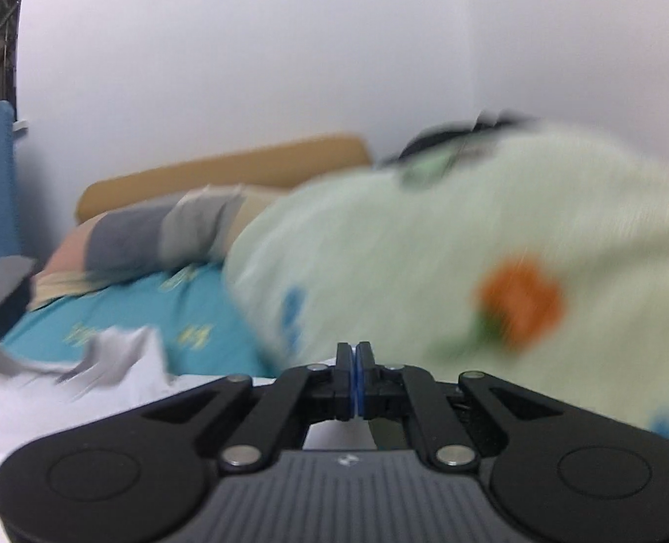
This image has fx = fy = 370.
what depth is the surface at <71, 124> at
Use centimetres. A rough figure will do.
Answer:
88
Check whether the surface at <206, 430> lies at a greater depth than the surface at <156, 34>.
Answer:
No.
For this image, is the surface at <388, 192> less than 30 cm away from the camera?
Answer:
Yes.
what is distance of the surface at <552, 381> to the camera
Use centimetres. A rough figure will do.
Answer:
12
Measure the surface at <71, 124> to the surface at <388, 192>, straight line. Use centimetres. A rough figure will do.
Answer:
118
